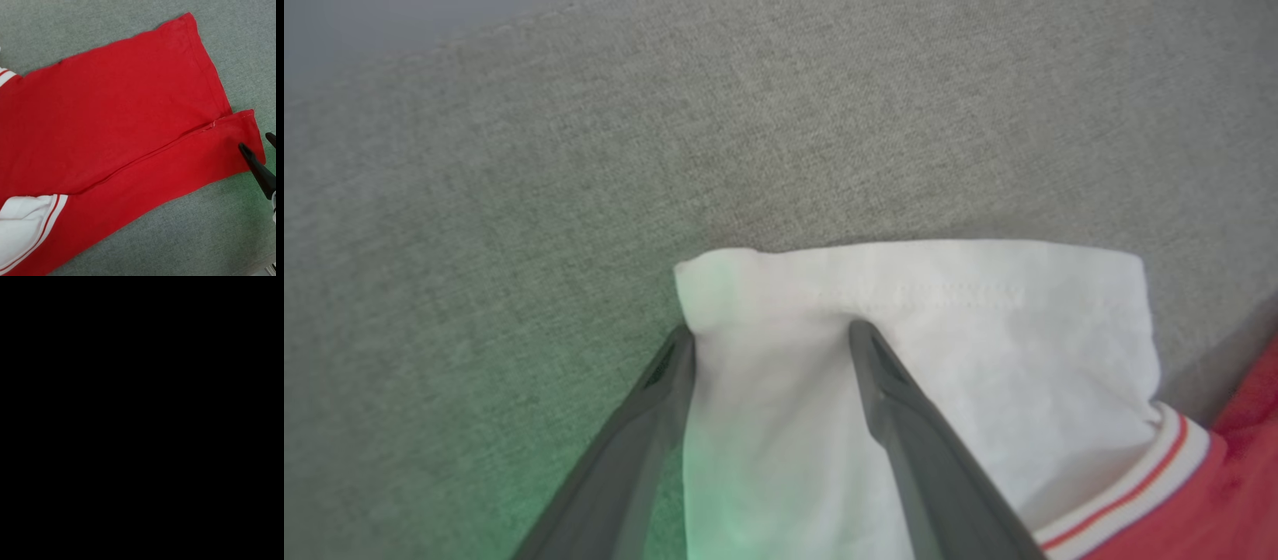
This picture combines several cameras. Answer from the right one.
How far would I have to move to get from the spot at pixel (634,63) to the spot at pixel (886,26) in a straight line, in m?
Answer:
0.073 metres
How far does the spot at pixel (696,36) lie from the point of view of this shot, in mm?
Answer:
100 millimetres
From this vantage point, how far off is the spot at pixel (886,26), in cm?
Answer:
11.0 centimetres
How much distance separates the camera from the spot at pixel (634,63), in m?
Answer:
0.097 metres
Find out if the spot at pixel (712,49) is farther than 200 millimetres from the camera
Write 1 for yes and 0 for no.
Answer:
0
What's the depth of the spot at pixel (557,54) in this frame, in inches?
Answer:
3.7 inches
